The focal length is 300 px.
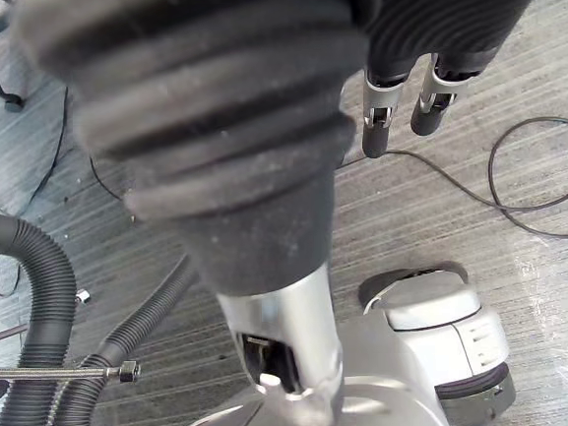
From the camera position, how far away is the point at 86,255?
87.1 cm

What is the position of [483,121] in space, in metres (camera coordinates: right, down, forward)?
(0.378, -0.173, 0.565)

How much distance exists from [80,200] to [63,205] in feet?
0.241

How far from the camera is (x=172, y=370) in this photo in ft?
2.338

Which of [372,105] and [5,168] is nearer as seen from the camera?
[372,105]

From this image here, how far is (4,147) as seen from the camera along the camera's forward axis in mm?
1096

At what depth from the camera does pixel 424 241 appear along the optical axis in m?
0.565

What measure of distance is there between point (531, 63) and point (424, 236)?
1.231 ft

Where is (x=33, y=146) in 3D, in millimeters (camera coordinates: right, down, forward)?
(-860, -230, 1038)

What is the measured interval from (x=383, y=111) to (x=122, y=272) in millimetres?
846

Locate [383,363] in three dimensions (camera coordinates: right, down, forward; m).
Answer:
(0.050, 0.076, 0.147)

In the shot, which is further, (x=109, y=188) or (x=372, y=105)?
(x=109, y=188)

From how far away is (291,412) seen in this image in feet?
0.207

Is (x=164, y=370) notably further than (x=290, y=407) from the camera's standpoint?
Yes

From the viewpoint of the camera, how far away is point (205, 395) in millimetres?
671

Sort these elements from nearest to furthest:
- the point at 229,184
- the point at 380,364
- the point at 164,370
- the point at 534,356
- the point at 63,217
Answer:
the point at 229,184, the point at 380,364, the point at 534,356, the point at 164,370, the point at 63,217

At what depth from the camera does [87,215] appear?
0.896 metres

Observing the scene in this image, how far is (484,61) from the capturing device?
0.075 m

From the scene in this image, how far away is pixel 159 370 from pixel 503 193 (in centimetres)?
84.0

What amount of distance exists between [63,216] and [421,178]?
1.018 m

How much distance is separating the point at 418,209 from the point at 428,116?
0.466 meters

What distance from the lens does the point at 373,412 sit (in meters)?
0.106

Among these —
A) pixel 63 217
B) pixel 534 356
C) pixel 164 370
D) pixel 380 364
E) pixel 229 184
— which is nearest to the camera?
pixel 229 184
